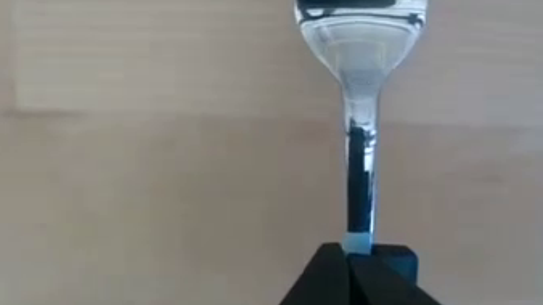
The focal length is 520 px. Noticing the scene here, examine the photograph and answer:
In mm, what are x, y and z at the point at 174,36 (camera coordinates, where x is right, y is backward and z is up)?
(-26, -142, 31)

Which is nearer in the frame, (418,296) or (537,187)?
(418,296)

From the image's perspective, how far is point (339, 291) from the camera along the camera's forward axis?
0.078 meters

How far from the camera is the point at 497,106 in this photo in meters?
0.132

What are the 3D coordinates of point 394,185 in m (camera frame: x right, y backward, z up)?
(0.033, -0.139, -0.009)

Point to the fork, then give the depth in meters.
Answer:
(359, 20), 0.102 meters

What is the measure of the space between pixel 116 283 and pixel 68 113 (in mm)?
50

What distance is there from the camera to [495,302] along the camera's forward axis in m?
0.139

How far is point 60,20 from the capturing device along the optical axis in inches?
5.72

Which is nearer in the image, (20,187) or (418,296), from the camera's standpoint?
(418,296)

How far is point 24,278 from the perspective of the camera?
0.513 ft

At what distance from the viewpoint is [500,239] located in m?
0.137

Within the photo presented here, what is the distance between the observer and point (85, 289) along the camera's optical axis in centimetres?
15.4

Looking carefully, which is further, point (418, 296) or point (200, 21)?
point (200, 21)

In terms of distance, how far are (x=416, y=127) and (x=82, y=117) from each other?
0.091 m

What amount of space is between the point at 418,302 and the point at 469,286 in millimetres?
75

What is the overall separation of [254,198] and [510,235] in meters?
0.070

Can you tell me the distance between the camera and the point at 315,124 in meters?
0.139
